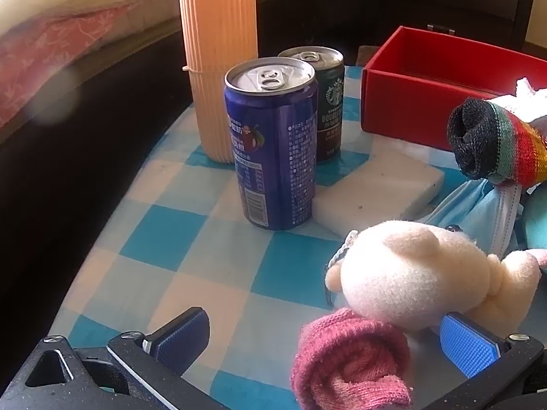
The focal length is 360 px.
the light blue face mask near column 485, row 209 vs the red box near column 394, row 94 farther: the red box
the dark can near column 270, row 96 width across: 0.051 m
camera range to the dark can near column 270, row 96: 0.181 m
